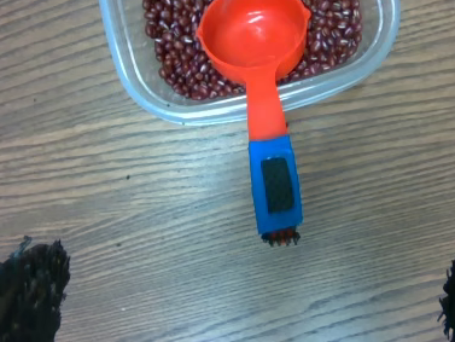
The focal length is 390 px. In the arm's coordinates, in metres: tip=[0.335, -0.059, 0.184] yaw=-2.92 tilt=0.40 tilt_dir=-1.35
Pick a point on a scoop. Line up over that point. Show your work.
Scoop: at (254, 25)
Where the gripper would land: (263, 188)
Offset right in the image ≈ -0.006 m
Offset up in the image ≈ 0.093 m
Image right, in the arm's axes = (cos(yaw), sin(yaw)) = (cos(-2.92), sin(-2.92)) = (-0.976, -0.220)
Image up, in the arm's axes = (-sin(yaw), cos(yaw)) = (0.220, -0.976)
Move = offset right × image right + offset up × image up = -0.006 × (-0.976, -0.220) + 0.093 × (0.220, -0.976) = (0.026, -0.089) m
Goal = tip + move = (0.335, -0.059) + (0.026, -0.089) = (0.361, -0.148) m
Distance to move = √(0.026² + (-0.089)²) = 0.093 m
Lined up before moving (within 0.02 m)? 0.093 ≥ 0.02, so no
